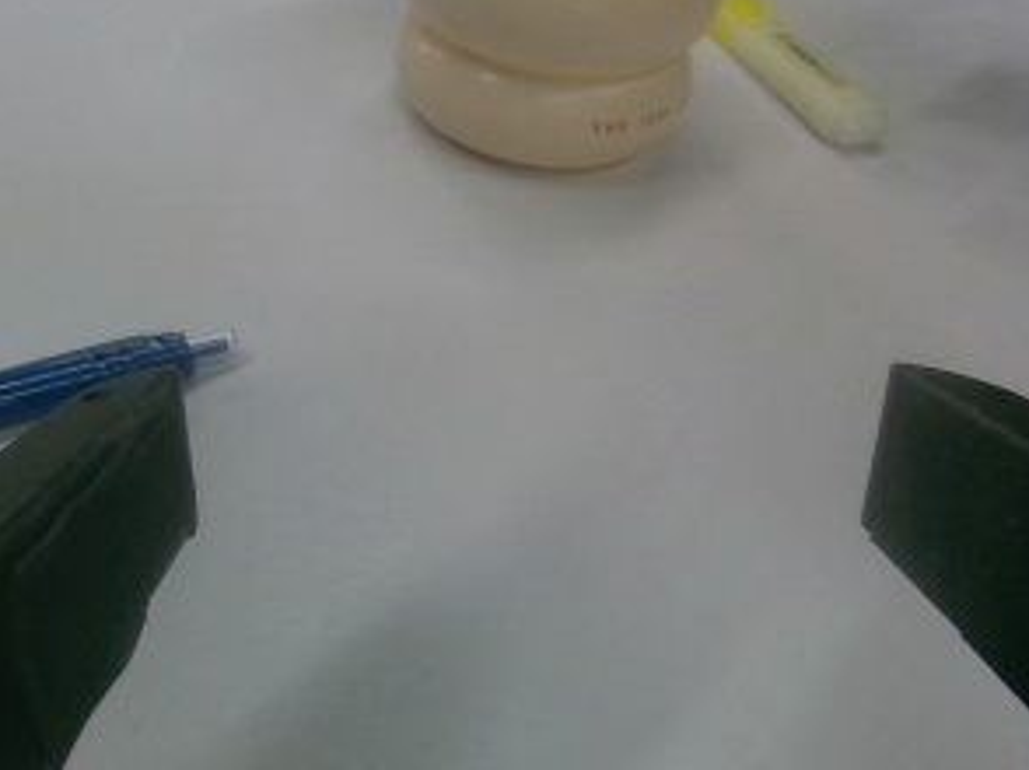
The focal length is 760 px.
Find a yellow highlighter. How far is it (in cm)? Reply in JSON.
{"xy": [827, 99], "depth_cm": 28.0}
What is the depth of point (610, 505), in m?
0.17
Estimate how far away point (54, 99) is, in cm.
25.1
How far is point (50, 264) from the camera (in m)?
0.20
